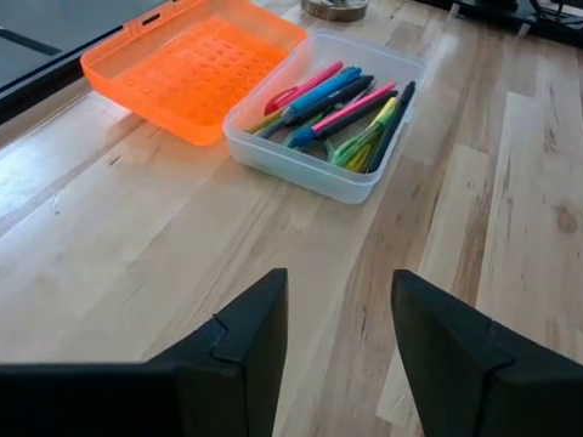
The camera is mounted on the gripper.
Prompt: Which has the larger depth value, the point at (479, 289) or the point at (97, 111)?
Response: point at (97, 111)

Prompt: Which has the larger depth value, the point at (264, 49) or the point at (324, 311)?
Response: point at (264, 49)

Prompt: Which has the larger depth value, the point at (432, 77) or the point at (412, 186)?
Response: point at (432, 77)

Prompt: How far off is the point at (330, 24) from whoever took this picture, in centimetres?
Response: 54.0

